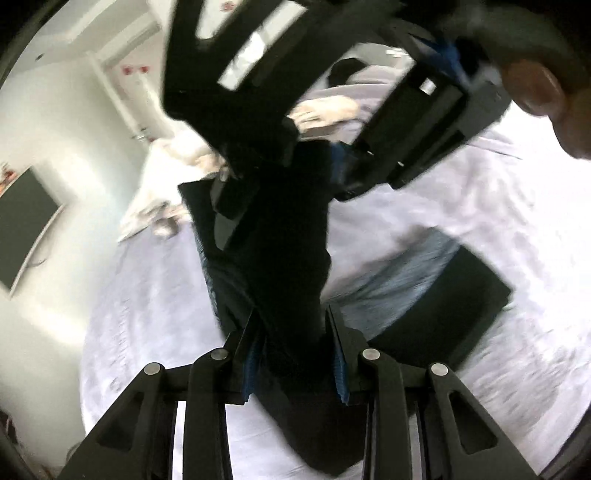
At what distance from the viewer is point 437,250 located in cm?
30.3

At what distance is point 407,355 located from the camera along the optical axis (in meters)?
0.22

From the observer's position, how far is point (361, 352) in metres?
0.07

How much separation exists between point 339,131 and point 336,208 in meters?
0.34

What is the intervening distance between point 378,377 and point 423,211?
15.26 inches

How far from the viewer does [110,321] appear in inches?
17.97

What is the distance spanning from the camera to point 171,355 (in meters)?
0.34

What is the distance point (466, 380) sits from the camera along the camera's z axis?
185 millimetres

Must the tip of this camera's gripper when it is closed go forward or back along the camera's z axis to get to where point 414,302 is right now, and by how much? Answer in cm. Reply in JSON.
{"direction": "forward", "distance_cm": 13.7}

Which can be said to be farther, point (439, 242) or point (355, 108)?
point (355, 108)

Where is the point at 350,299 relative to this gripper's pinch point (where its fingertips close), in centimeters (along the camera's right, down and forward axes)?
(7.2, 3.0, 17.6)

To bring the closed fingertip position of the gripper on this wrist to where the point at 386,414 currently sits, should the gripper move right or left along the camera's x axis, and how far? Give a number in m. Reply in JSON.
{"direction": "right", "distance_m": 0.023}

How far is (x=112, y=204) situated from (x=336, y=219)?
6.012 ft

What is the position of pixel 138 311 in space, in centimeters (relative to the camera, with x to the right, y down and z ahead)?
(-39.1, 14.4, 44.2)

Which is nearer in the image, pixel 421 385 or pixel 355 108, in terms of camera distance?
pixel 421 385

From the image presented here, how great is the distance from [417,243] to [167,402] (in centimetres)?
36.3

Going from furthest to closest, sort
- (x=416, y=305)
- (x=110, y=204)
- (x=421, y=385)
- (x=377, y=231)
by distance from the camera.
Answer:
(x=110, y=204) → (x=377, y=231) → (x=416, y=305) → (x=421, y=385)

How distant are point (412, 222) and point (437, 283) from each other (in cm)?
13.1

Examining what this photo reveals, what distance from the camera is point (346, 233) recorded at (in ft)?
1.29

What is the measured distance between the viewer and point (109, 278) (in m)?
0.60

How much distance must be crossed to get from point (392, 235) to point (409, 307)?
0.448 ft

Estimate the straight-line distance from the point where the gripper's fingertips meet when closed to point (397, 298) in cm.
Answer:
20.3

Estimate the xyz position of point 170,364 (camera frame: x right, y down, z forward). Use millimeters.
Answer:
(-231, 201, 328)

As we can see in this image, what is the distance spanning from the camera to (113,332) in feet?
1.41

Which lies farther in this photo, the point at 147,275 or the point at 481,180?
the point at 147,275

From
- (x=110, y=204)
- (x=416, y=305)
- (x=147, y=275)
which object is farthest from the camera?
(x=110, y=204)

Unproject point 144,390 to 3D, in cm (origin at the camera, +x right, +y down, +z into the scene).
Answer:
(-4.9, 4.4, 5.0)
